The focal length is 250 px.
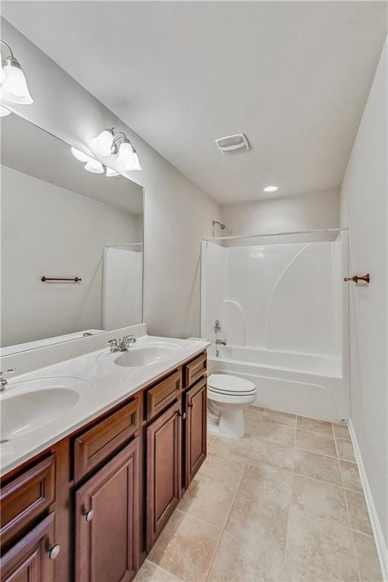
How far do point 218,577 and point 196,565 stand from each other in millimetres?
105

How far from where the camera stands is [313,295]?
3.07 meters

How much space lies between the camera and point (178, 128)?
6.20 ft

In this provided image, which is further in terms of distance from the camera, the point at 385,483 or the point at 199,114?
the point at 199,114

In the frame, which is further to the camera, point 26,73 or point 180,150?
point 180,150

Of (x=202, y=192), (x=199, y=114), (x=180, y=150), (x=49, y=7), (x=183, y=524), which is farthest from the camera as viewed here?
(x=202, y=192)

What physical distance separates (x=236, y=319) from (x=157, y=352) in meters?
1.99

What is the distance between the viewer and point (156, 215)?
2.15 meters

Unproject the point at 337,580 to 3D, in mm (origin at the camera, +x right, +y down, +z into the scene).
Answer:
(628, 1265, 1095)

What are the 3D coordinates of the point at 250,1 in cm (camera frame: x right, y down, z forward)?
(24, -121, 104)

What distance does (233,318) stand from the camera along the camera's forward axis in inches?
138

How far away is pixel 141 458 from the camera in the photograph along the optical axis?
1.09m

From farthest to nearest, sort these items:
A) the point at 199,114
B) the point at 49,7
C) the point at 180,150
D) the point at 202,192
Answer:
the point at 202,192
the point at 180,150
the point at 199,114
the point at 49,7

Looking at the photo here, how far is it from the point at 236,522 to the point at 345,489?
0.76m

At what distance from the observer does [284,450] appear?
196 centimetres

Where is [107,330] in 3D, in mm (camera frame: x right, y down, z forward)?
(-570, 261, 1643)

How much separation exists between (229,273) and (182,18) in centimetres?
269

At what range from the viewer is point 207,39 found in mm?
1208

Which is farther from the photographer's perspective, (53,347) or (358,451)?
(358,451)

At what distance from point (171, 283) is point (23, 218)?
1.40 m

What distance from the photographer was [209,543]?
1248mm

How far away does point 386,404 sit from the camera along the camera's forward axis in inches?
45.3

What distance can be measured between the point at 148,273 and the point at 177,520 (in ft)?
5.20
